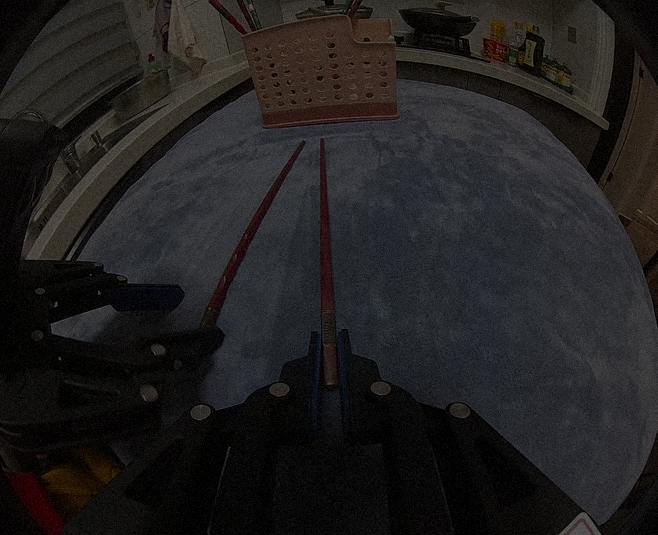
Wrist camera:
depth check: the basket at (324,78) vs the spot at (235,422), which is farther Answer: The basket at (324,78) is more distant.
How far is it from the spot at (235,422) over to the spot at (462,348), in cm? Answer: approx 11.0 cm
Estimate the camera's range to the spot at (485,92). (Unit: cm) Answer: Depth: 56.4 cm.
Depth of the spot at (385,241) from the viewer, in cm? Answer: Maybe 16.2 cm.
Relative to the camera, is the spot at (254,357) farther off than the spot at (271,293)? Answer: no
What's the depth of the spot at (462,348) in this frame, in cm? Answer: Approximately 11.6 cm.
